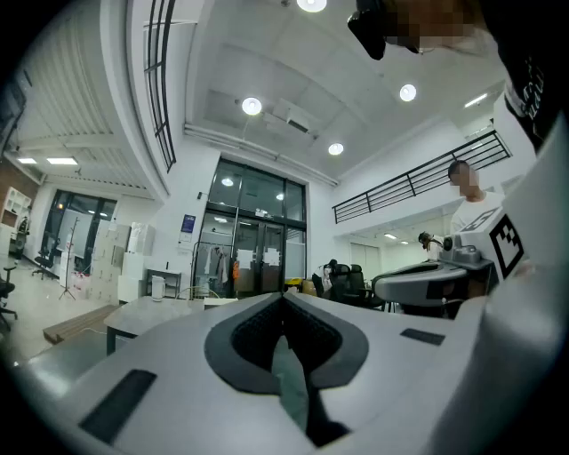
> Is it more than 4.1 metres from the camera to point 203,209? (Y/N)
N
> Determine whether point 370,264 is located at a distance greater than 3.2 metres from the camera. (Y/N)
Y
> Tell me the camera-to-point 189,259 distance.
2.77 metres
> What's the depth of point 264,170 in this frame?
4.67 metres
